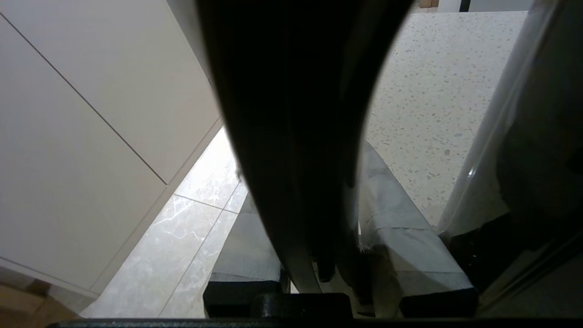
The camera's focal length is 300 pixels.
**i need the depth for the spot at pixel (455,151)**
It's about 0.247 meters away.

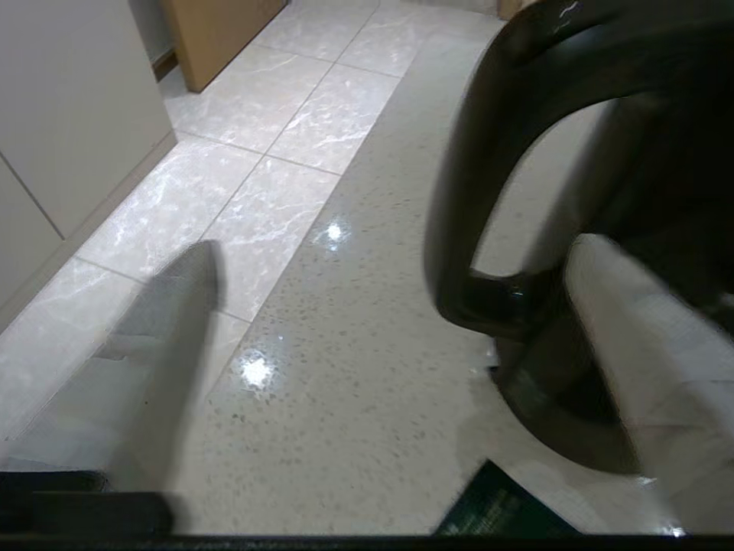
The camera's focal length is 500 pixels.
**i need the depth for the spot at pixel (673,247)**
It's about 0.165 meters away.

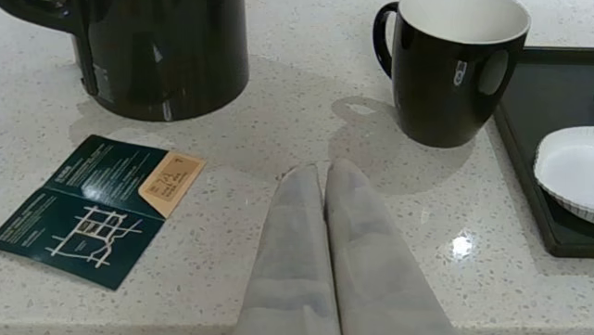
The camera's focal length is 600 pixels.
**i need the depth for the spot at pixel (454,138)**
It's about 0.467 meters away.

